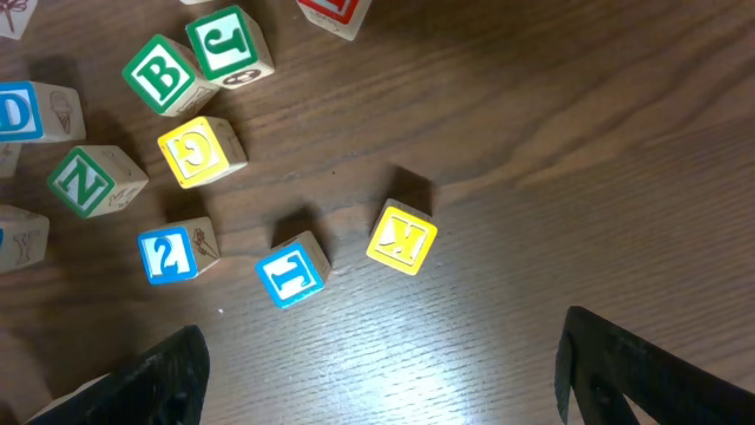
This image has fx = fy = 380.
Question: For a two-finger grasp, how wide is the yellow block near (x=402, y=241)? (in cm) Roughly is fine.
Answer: about 3 cm

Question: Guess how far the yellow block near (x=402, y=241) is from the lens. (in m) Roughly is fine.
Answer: about 0.21 m

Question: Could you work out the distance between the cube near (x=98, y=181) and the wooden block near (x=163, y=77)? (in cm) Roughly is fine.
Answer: about 7 cm

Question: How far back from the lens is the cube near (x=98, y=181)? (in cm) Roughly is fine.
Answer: about 21 cm

